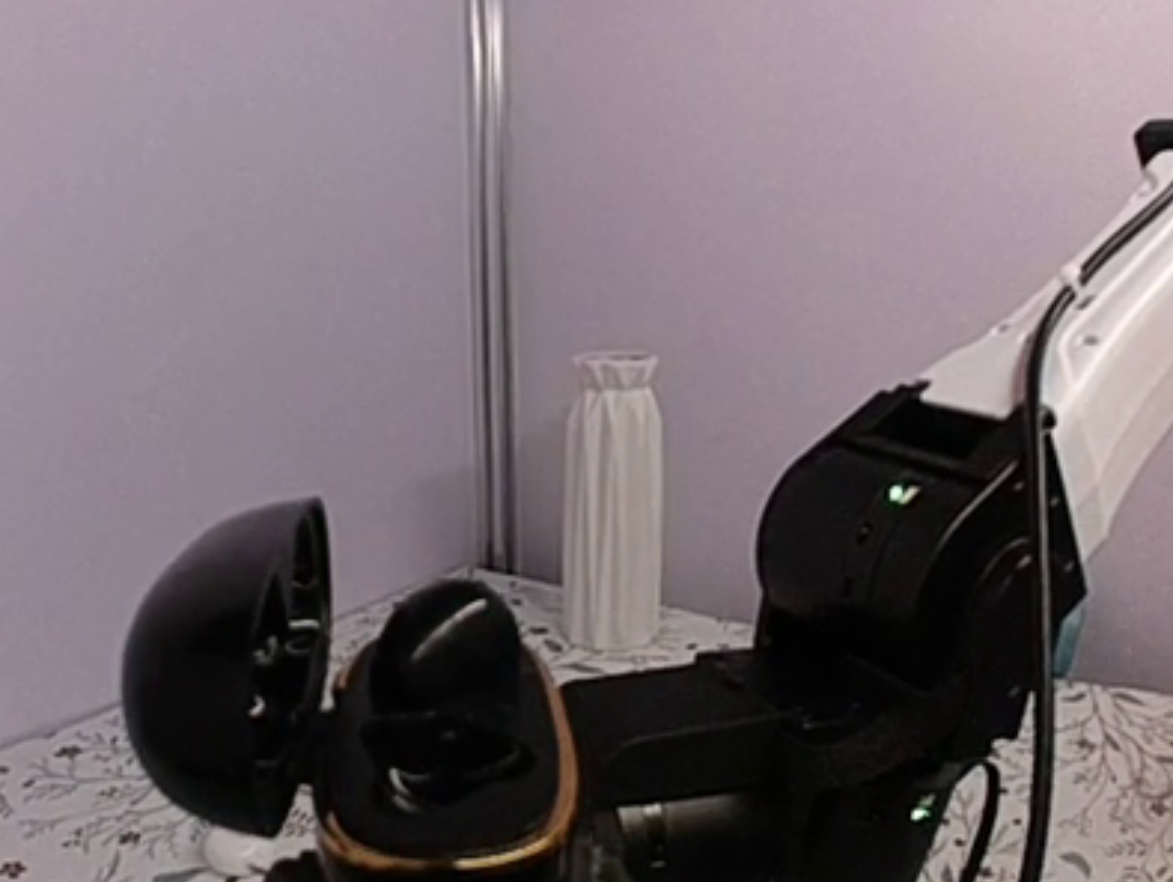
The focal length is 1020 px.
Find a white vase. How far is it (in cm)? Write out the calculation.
Location: (614, 433)
Edge pixels: (609, 648), (616, 353)
Size in the image = sqrt((616 - 609)^2 + (648 - 353)^2) = 295 px
Physical size: about 24.3 cm
Depth = focal length * physical size / size in the image = 1020 * 24.3 / 295 = 84.0 cm
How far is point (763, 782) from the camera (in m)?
0.226
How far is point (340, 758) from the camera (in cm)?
8.2
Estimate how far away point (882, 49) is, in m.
0.760
